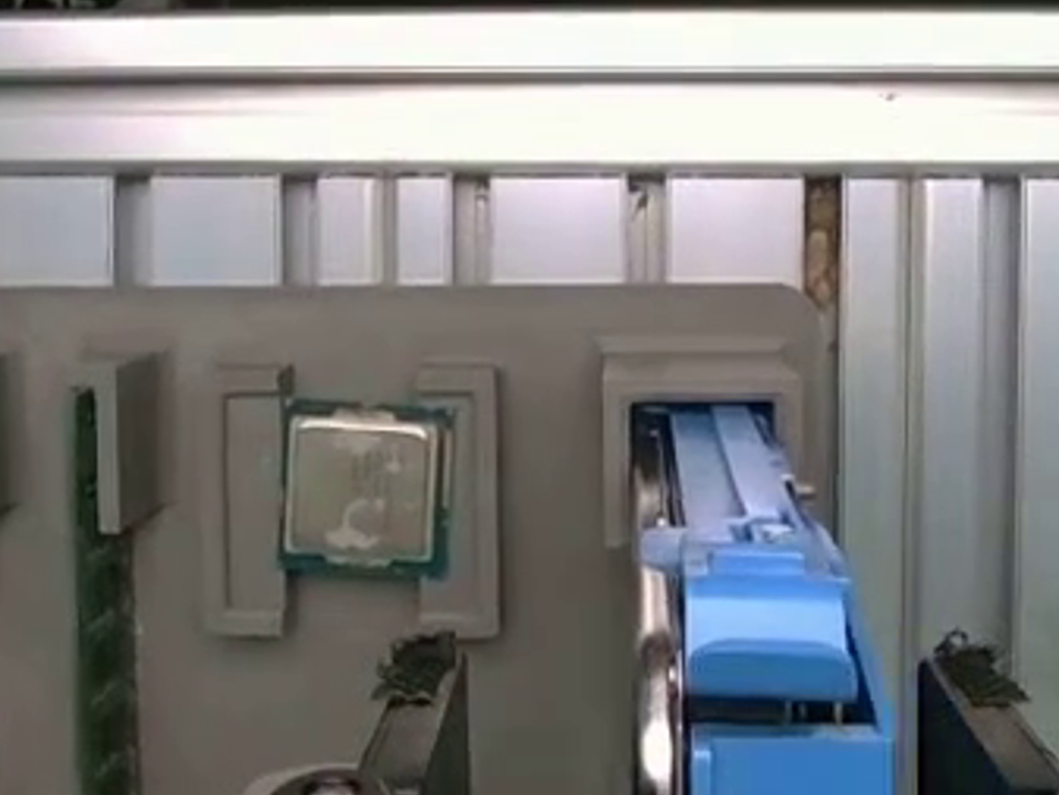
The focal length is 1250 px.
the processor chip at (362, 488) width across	4 cm
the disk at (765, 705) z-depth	13 cm
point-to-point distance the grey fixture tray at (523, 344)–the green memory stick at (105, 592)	11 cm
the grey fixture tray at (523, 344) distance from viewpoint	28 cm
